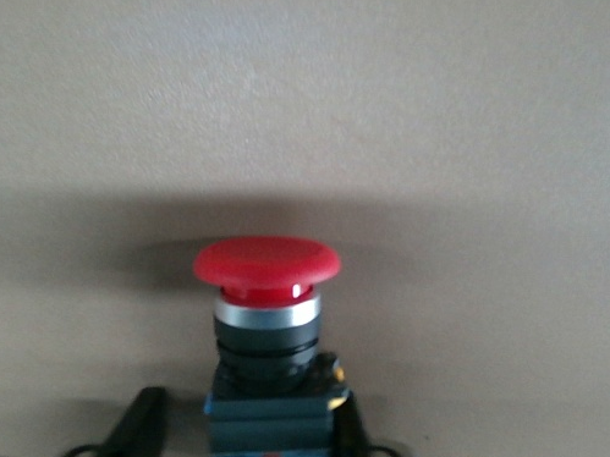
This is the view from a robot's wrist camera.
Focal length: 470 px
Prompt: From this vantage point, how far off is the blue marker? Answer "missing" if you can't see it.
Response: missing

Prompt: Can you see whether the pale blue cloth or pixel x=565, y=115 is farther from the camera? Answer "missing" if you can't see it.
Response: missing

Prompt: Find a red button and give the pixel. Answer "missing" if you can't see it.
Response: x=265, y=315

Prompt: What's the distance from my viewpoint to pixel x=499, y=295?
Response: 15.4 cm

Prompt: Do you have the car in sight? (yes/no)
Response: No

